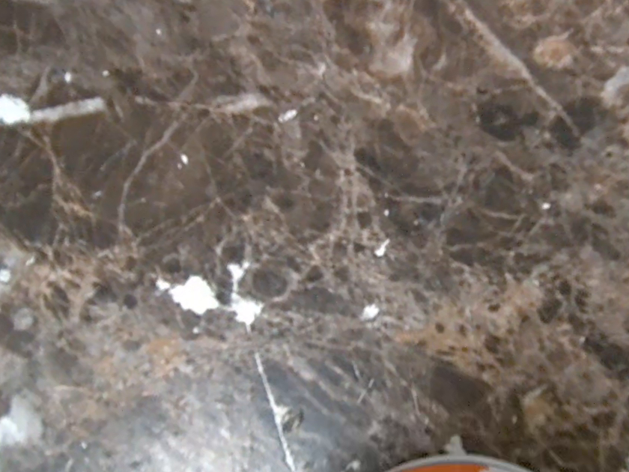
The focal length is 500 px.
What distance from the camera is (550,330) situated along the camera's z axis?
0.098 metres

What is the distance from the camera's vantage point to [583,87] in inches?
4.09

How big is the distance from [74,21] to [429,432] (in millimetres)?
125

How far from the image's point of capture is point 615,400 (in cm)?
9.1

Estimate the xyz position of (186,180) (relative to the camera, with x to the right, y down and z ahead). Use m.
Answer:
(-0.027, -0.011, 0.131)

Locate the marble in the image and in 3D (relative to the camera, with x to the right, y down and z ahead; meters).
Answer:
[276, 162], at (-0.007, -0.015, 0.125)

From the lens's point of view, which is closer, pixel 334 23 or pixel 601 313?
pixel 601 313

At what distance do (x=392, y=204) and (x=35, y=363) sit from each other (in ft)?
0.296

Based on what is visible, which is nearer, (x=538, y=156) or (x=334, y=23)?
(x=538, y=156)

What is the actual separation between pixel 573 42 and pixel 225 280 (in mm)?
94

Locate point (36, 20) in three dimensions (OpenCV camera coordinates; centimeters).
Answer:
(-6.3, -4.7, 15.1)

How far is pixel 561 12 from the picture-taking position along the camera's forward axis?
0.108 meters

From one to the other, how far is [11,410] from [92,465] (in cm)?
2.3

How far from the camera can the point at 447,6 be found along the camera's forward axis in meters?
0.117

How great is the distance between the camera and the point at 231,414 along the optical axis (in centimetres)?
11.9

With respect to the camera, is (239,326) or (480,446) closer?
(480,446)

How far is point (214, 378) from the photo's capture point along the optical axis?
0.121m

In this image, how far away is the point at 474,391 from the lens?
0.333 ft
